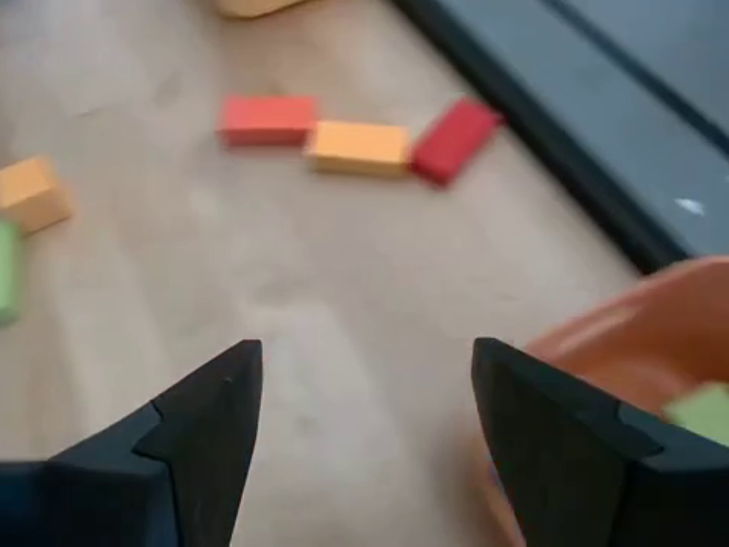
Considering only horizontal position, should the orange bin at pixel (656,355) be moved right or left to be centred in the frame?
Left.
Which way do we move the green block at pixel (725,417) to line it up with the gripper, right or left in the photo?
Left.
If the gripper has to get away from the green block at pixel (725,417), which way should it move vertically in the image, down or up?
Up.
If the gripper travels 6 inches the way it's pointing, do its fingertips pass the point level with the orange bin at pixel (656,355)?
Yes.
